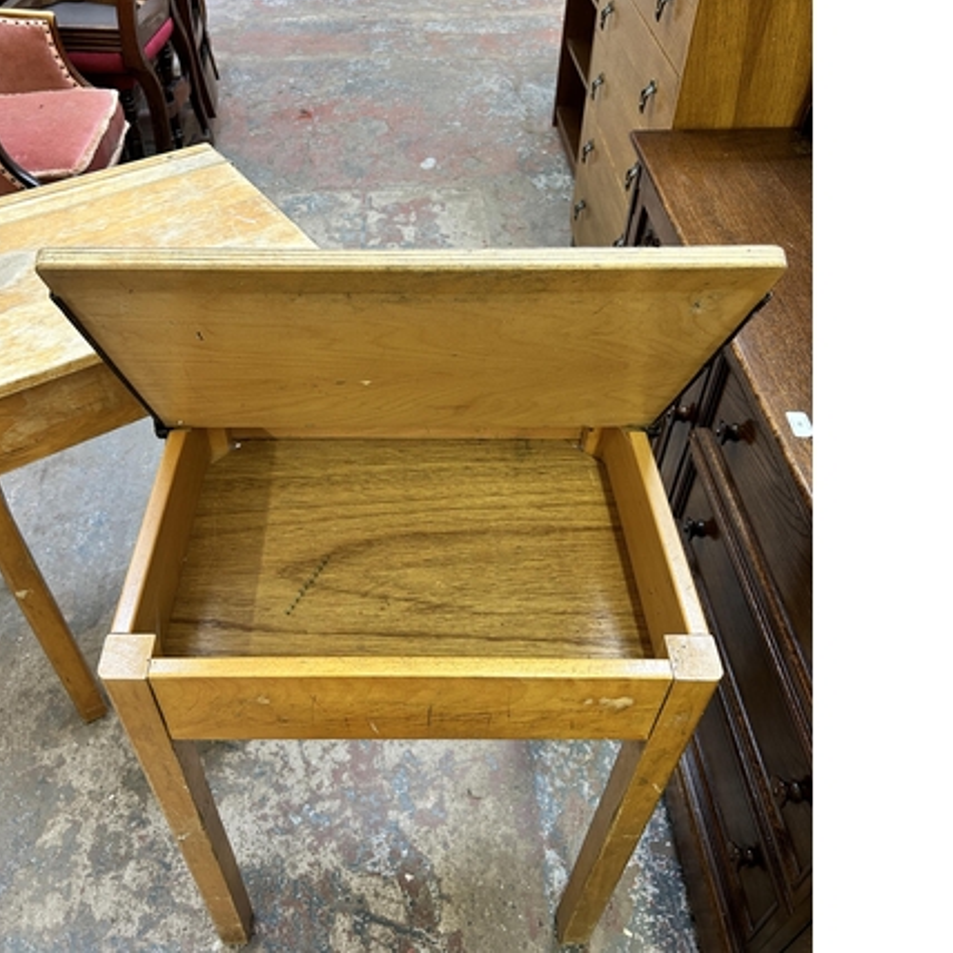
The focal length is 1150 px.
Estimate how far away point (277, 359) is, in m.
1.084
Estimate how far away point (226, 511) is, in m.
1.258
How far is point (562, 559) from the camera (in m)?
1.221
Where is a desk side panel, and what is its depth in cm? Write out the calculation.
Position in the image: (408, 698)
Edges: (154, 693), (662, 698)
Size in pixels = √((662 - 154)² + (698 - 693)²) = 508 px
Physical size ≈ 45.7 cm
Distance from the camera = focal length × physical size / size in pixels = 1150 × 45.7 / 508 = 103.5 cm
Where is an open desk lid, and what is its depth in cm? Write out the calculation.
Position in the image: (410, 332)
Edges: (83, 332), (744, 319)
Size in pixels = √((744 - 83)² + (332 - 319)²) = 661 px
Physical size ≈ 59.6 cm
Distance from the camera = focal length × physical size / size in pixels = 1150 × 59.6 / 661 = 103.7 cm
